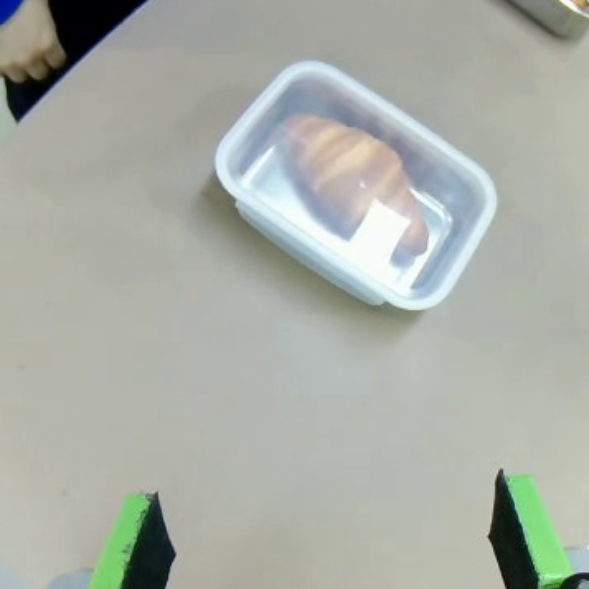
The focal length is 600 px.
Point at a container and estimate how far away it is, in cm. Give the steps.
Pixel: (343, 182)
Opposite edges: (243, 114), (465, 262)
Span in the image = √((465 - 243)² + (262 - 114)²) = 267 px
Physical span ≈ 19.6 cm
Depth = focal length × physical span / span in the image = 600 × 19.6 / 267 = 44.0 cm
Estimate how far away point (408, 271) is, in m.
0.473
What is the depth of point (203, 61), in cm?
48.2
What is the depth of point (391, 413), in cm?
44.9
